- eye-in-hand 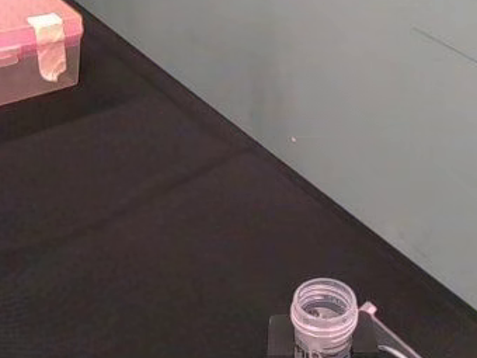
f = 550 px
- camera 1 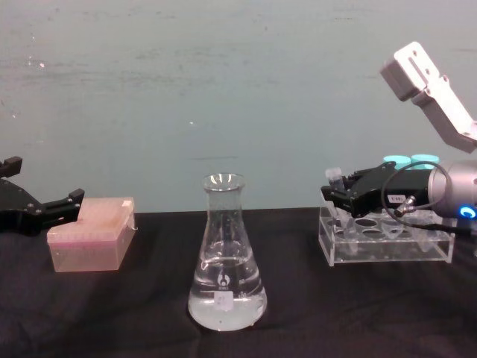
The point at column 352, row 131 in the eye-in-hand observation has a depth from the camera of 78.5 centimeters.
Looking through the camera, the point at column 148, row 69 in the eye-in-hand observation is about 43.5 centimeters away.
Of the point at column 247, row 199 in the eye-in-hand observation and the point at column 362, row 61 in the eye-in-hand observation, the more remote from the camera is the point at column 362, row 61 in the eye-in-hand observation.
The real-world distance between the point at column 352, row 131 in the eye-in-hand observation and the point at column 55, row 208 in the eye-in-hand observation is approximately 53.9 centimeters.
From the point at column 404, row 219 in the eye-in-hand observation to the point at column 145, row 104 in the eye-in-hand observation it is 50.3 centimeters.
